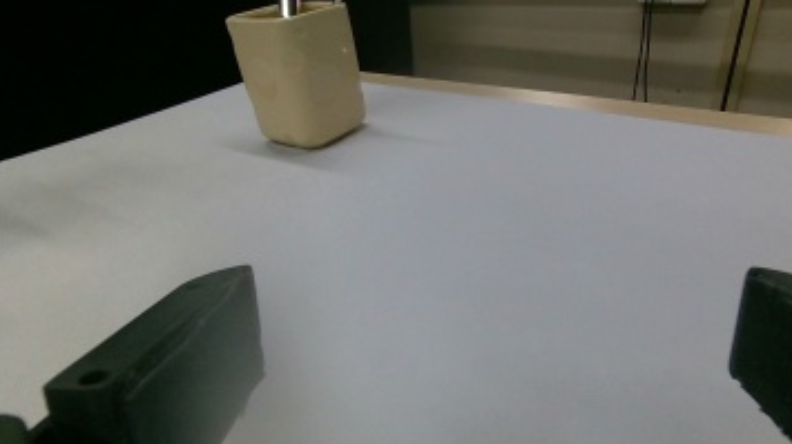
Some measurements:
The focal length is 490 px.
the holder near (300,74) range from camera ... 39.0 centimetres.
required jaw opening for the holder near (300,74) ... 9.6 centimetres.
